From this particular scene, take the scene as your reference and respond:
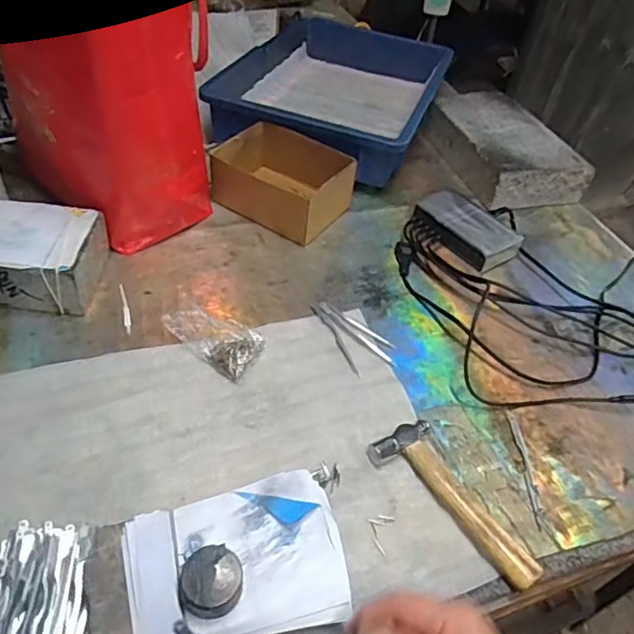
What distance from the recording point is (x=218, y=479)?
17.80 inches

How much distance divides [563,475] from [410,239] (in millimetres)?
311

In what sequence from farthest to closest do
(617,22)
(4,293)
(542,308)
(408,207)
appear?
(617,22), (408,207), (542,308), (4,293)

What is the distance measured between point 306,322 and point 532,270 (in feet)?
0.974

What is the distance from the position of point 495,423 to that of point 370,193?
366mm

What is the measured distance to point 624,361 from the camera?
584 millimetres

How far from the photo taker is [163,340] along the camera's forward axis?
0.555 meters

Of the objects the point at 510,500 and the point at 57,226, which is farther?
the point at 57,226

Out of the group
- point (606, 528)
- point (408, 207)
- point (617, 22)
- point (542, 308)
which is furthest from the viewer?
point (617, 22)

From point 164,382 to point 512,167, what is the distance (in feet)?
1.708

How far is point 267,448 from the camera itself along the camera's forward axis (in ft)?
1.564

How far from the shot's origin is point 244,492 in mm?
405

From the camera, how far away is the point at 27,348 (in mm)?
523

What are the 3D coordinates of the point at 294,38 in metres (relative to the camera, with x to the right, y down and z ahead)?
(-0.038, -0.478, 0.950)

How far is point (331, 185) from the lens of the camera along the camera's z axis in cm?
65.4

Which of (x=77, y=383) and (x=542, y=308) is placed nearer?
(x=77, y=383)

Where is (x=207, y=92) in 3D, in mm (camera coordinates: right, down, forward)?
(-140, -286, 707)

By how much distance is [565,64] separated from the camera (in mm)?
1417

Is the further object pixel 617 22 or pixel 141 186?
pixel 617 22

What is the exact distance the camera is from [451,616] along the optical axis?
308mm

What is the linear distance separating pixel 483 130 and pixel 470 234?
0.726 feet

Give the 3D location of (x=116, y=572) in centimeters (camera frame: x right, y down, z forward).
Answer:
(-13.1, 16.6, 36.1)

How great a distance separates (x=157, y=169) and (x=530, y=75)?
1299mm
